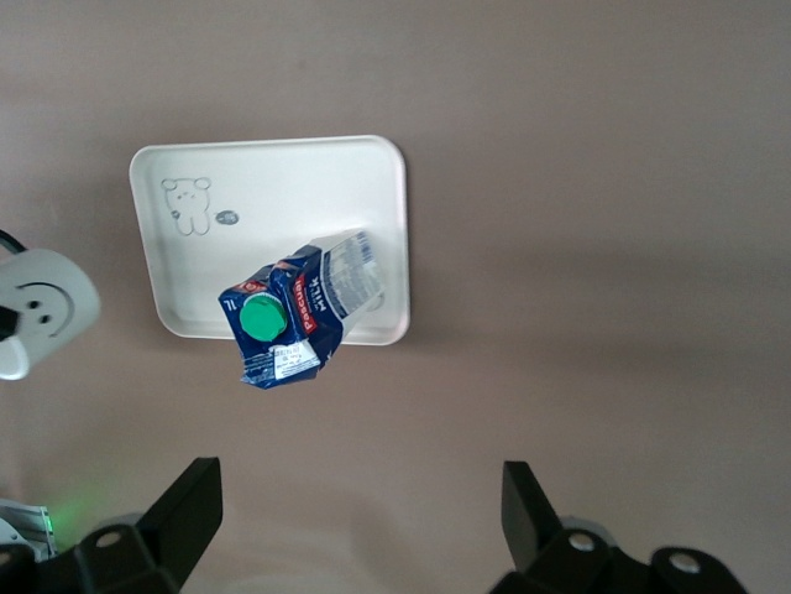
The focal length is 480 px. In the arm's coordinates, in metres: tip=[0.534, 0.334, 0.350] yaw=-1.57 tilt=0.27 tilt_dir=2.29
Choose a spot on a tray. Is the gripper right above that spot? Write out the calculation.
Tray: pixel (260, 198)
Where the gripper would land: (453, 260)
Error right in the picture ≈ -0.209 m
Error up in the picture ≈ 0.062 m
Picture right, in the arm's axes = (cos(yaw), sin(yaw)) = (cos(-1.57), sin(-1.57)) = (0.001, -1.000)
Picture up, in the arm's axes = (-sin(yaw), cos(yaw)) = (1.000, 0.001)
Move = error right * picture right + error up * picture up = -0.209 * (0.001, -1.000) + 0.062 * (1.000, 0.001) = (0.062, 0.209) m
Goal = tip + move = (0.534, 0.334) + (0.062, 0.209) = (0.596, 0.543) m
Distance to move = sqrt(0.062^2 + 0.209^2) = 0.218 m
Lined up (within 0.02 m)? 0.218 >= 0.02, so no
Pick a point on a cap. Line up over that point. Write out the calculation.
Cap: pixel (262, 316)
Where the gripper would land: (453, 260)
Error right in the picture ≈ -0.122 m
Error up in the picture ≈ -0.007 m
Picture right, in the arm's axes = (cos(yaw), sin(yaw)) = (cos(-1.57), sin(-1.57)) = (0.001, -1.000)
Picture up, in the arm's axes = (-sin(yaw), cos(yaw)) = (1.000, 0.001)
Move = error right * picture right + error up * picture up = -0.122 * (0.001, -1.000) + (-0.007) * (1.000, 0.001) = (-0.007, 0.122) m
Goal = tip + move = (0.534, 0.334) + (-0.007, 0.122) = (0.527, 0.456) m
Distance to move = sqrt((-0.007)^2 + 0.122^2) = 0.122 m
Lined up already (within 0.02 m)? 0.122 >= 0.02, so no
